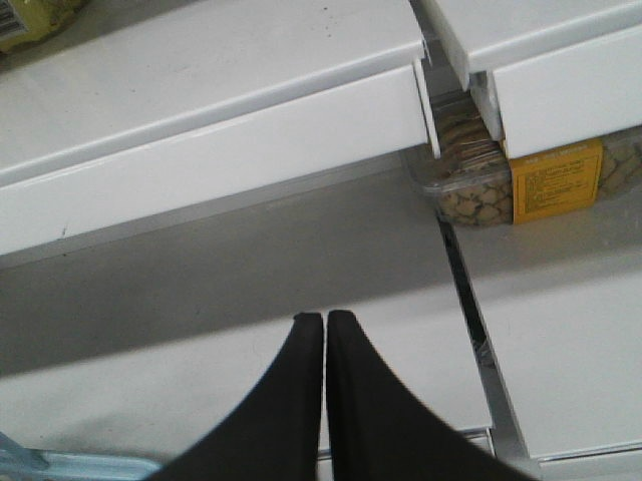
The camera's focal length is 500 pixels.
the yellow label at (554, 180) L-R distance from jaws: 8 inches right
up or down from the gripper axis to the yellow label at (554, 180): down
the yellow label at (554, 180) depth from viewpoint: 17 inches
